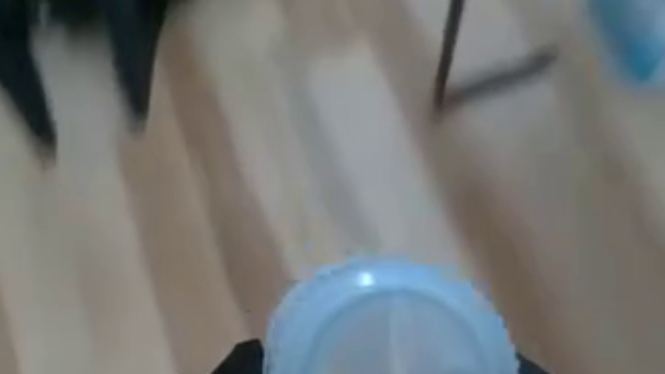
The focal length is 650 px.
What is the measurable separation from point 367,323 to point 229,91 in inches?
14.51

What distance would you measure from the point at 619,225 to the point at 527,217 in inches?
1.96

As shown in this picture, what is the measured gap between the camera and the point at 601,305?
1.163 ft

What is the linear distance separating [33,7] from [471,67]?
11.73 inches

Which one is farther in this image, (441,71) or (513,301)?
(441,71)

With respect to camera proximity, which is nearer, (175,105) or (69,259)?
(69,259)

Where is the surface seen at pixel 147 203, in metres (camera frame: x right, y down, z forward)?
(-0.115, 0.010, 0.397)

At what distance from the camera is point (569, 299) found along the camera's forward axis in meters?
0.357

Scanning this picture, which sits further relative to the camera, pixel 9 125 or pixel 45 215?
pixel 9 125

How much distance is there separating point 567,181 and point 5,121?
0.360 metres

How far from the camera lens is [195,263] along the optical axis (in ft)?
1.242

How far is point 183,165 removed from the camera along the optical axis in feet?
1.335

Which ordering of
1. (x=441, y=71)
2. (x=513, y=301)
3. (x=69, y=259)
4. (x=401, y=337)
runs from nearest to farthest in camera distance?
(x=401, y=337)
(x=513, y=301)
(x=69, y=259)
(x=441, y=71)

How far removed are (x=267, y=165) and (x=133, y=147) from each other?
0.292ft

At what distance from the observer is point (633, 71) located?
0.774 feet

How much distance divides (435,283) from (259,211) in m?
0.317

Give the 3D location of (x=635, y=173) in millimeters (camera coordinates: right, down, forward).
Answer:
(173, -7, 387)

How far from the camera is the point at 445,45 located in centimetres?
42.0

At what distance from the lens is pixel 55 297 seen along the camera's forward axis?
1.227ft

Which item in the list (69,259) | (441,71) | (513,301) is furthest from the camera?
(441,71)

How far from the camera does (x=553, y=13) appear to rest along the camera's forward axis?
437 mm

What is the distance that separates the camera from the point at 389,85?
0.422 metres

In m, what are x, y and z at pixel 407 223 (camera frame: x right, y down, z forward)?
(0.043, 0.022, 0.381)
